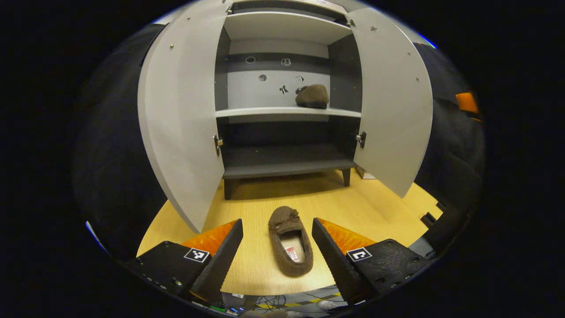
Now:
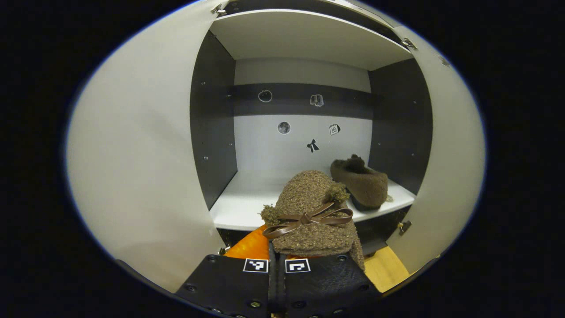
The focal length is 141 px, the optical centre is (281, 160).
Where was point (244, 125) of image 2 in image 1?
[235, 76]
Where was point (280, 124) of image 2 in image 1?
[260, 76]
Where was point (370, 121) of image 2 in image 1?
[327, 75]
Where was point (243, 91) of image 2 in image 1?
[235, 57]
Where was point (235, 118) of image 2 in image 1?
[229, 73]
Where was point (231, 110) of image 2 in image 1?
[226, 68]
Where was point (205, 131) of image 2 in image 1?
[216, 70]
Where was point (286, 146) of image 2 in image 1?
[264, 89]
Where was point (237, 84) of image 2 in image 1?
[231, 53]
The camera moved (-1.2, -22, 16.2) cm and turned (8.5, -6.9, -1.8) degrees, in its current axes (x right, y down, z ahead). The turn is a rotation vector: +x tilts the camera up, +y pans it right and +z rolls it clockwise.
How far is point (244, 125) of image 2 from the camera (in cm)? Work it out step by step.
Match in image 1: (235, 76)
Lens distortion: too large to triangulate
Estimated depth ≈ 41.4 cm
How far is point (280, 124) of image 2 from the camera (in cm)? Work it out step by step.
Match in image 1: (260, 76)
Lens distortion: too large to triangulate
Estimated depth ≈ 42.0 cm
